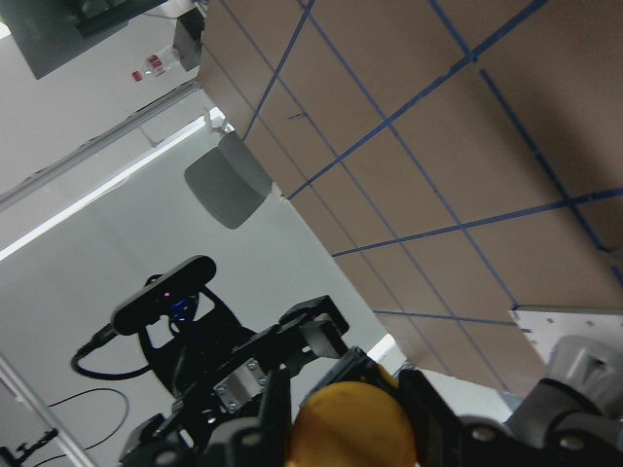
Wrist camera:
Operator: If you measured straight from the spot at (247, 171) to the spot at (449, 305) with a ruler, what would you get?
Robot: 144.9 centimeters
Operator: State how much farther from the camera the spot at (322, 166) is than the spot at (555, 197).
Robot: 52.2 centimeters
Operator: Would you say the spot at (234, 441) sits under 8 centimeters away from the camera?
Robot: no
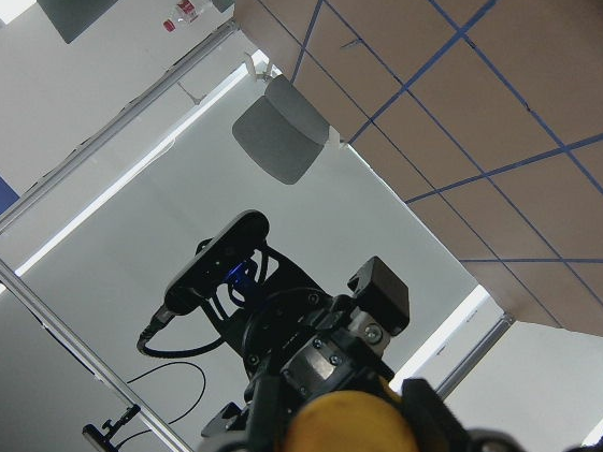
Operator: If you measured straight from the spot at (537, 406) to the spot at (242, 258) with a ruler, what would you get?
Robot: 286.3 centimeters
Operator: State how much farther from the camera the spot at (216, 111) is than the spot at (242, 258).
Robot: 210.2 centimeters
Operator: Would you say the spot at (10, 140) sits under 140 centimeters away from the camera?
Robot: no
